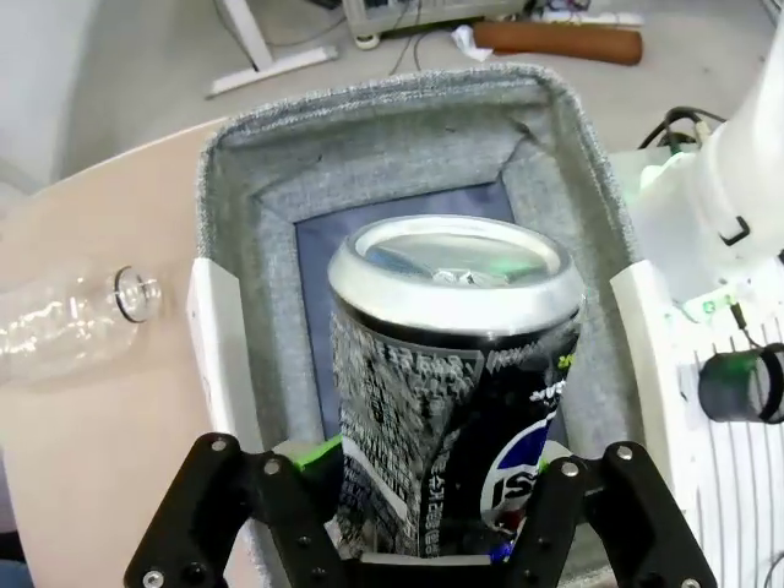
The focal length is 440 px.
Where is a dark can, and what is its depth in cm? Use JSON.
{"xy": [456, 321], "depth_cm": 7.8}
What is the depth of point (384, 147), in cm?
29.2
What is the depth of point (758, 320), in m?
0.406
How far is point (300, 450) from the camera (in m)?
0.118
